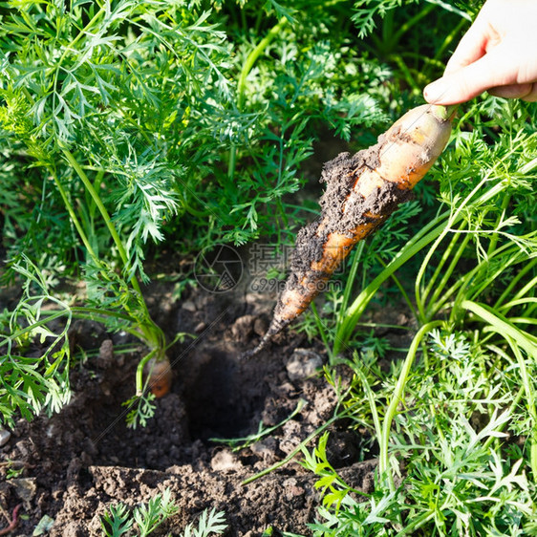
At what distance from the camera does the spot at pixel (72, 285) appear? 22.7 inches.
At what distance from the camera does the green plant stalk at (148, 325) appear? 20.9 inches.
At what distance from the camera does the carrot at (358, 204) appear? 19.2 inches.
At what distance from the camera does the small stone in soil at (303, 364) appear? 21.6 inches.
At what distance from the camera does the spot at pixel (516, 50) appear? 17.7 inches.
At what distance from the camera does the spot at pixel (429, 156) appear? 18.5 inches.
